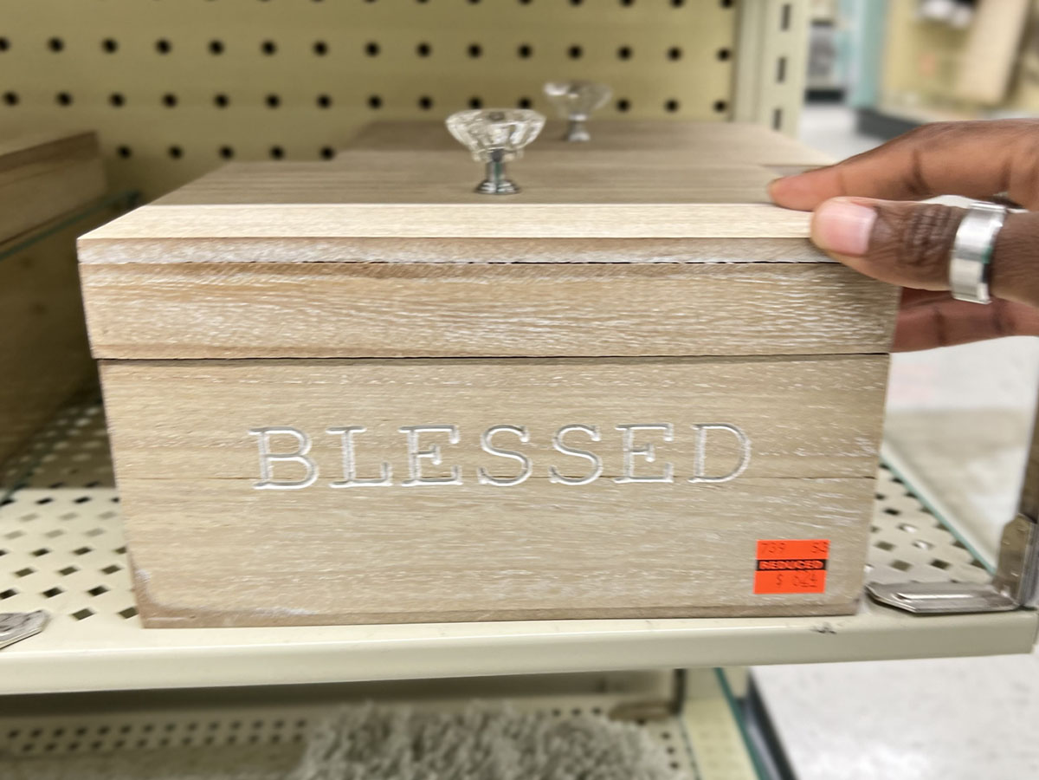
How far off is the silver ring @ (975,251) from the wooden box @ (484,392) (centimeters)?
approximately 11.9 centimeters

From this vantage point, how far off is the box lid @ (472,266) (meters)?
approximately 0.313 meters

